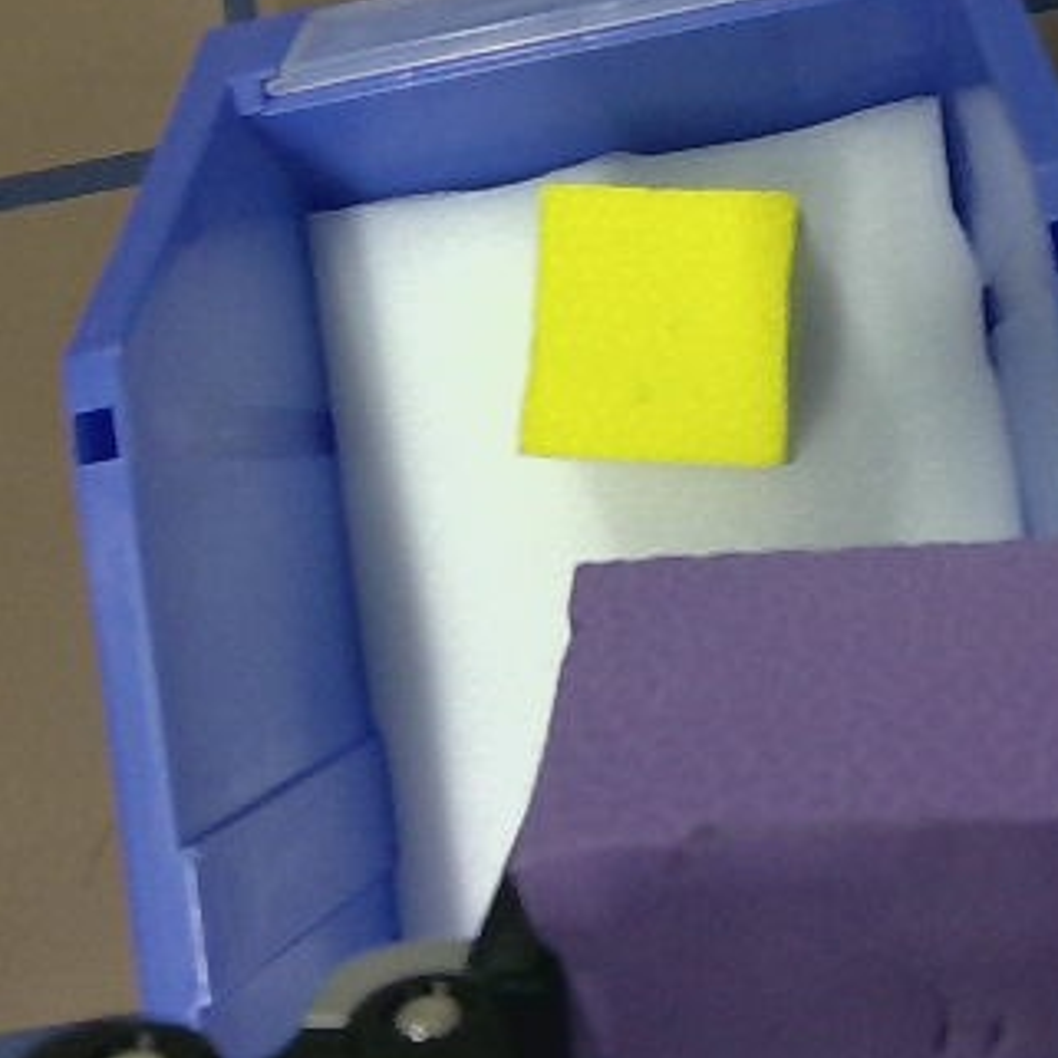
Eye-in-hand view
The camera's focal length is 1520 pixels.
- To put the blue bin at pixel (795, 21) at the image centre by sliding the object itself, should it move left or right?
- Left
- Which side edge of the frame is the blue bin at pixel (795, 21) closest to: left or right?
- Right
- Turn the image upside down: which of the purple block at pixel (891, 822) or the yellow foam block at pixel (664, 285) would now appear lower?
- The yellow foam block
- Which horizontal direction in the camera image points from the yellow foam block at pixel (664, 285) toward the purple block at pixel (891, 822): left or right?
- Right
